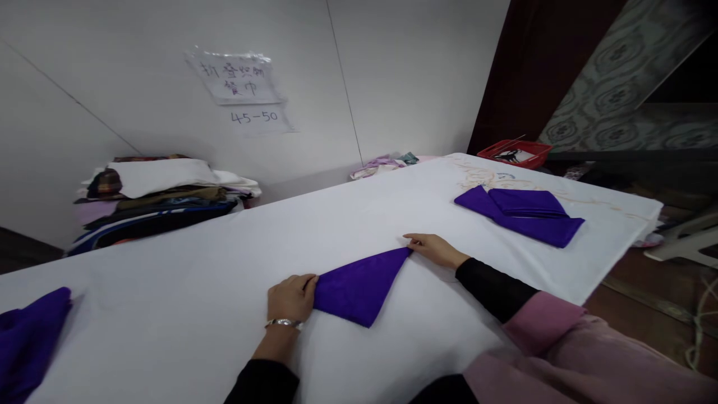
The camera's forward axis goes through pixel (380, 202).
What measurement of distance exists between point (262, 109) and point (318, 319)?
3.675ft

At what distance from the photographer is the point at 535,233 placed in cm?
45.3

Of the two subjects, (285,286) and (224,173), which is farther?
(224,173)

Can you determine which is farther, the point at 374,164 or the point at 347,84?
the point at 374,164

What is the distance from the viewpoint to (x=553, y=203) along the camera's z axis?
1.754ft

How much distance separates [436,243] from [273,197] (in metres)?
1.173

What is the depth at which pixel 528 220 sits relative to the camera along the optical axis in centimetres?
48.5

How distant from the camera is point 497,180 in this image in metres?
0.736

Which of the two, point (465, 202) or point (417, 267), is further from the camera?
point (465, 202)

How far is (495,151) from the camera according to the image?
1638 mm

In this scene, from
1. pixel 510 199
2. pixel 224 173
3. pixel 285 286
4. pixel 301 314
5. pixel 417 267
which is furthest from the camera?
pixel 224 173

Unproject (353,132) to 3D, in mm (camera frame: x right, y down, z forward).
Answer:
(-183, -627, 1172)

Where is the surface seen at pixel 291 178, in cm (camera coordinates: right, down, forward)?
(-58.5, -20.6, 114.8)

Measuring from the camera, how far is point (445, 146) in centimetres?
171.2

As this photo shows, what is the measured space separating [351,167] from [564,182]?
46.77 inches

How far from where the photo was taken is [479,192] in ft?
2.089

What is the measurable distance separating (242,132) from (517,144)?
1.932 metres

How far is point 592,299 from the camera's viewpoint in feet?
1.093

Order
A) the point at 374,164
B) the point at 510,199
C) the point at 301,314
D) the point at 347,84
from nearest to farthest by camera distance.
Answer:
the point at 301,314, the point at 510,199, the point at 347,84, the point at 374,164

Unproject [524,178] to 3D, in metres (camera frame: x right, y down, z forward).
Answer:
(0.621, -0.138, 0.750)

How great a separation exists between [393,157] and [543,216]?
1132 millimetres

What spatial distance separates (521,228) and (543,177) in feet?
1.584

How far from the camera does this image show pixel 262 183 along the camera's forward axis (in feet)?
3.489
